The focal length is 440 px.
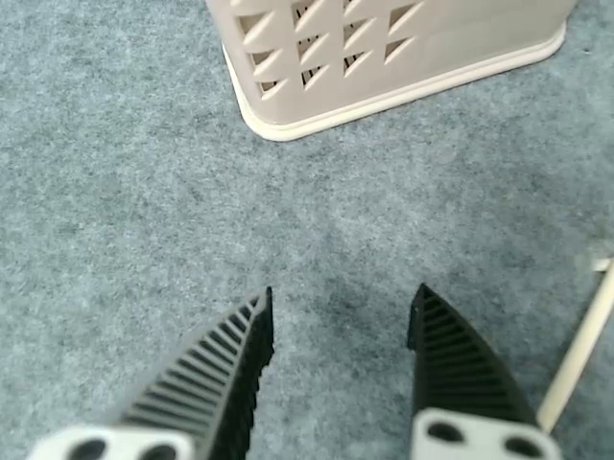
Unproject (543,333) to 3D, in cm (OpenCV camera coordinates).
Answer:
(8.5, 3.8, 15.2)

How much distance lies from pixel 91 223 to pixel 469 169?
14.7 cm

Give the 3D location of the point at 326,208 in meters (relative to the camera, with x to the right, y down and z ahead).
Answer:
(0.011, -0.006, 0.164)

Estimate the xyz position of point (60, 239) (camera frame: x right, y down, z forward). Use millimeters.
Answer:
(-93, 5, 171)

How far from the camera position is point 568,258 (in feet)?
0.51

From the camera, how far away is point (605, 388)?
14.5 cm

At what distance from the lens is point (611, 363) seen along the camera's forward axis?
146mm

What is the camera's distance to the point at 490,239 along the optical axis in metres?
0.16

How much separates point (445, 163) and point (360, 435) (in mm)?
103

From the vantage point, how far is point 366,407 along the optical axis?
15.0cm

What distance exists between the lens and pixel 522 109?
16.9 cm

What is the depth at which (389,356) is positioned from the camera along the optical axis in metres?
0.15

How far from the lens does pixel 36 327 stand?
0.540 ft

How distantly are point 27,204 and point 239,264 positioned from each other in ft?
0.30

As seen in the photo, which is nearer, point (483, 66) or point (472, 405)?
point (472, 405)

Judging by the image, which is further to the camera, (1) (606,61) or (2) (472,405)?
(1) (606,61)

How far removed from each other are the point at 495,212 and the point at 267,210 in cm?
8.5

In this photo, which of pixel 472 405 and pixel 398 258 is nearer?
pixel 472 405

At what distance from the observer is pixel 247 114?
0.18m

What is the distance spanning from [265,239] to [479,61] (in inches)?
4.42

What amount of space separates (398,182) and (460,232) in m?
0.03
